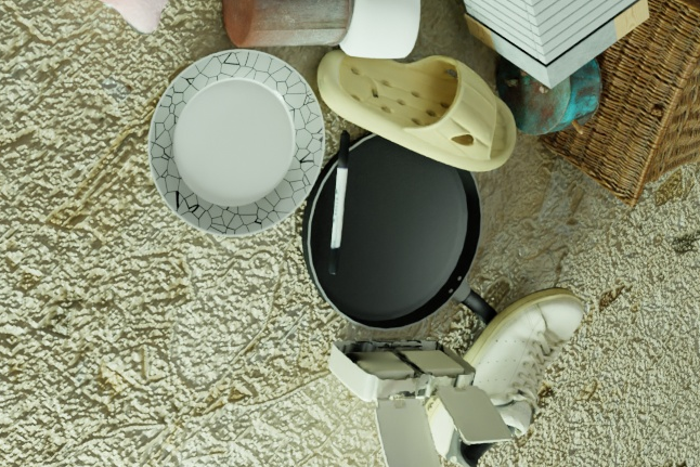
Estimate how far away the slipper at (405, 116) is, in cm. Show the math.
Opposite edges: (322, 58), (516, 142)
Real size across the line of sight ≈ 23.0 cm
Size in the image = sqrt((516 - 322)^2 + (142 - 58)^2) = 211 px
Focal length ≈ 990 px
Distance = focal length * real size / size in the image = 990 * 23.0 / 211 = 107.9 cm
